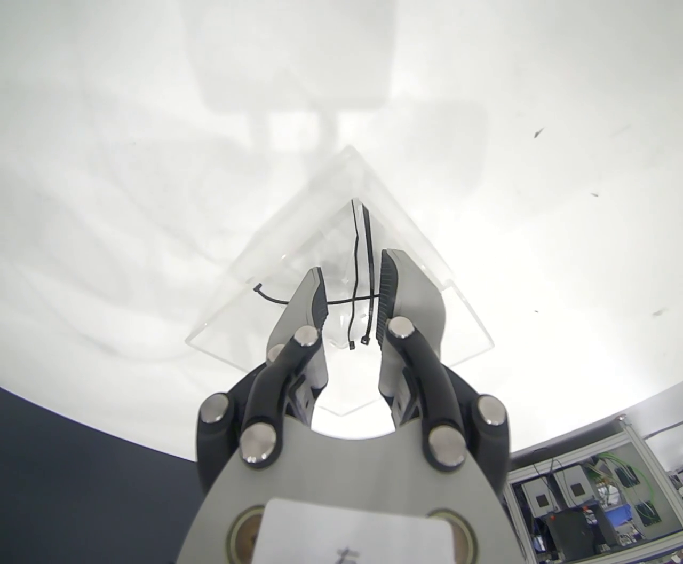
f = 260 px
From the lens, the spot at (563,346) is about 185 mm away.
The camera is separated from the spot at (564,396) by 233 mm.
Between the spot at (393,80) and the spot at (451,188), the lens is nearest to the spot at (393,80).
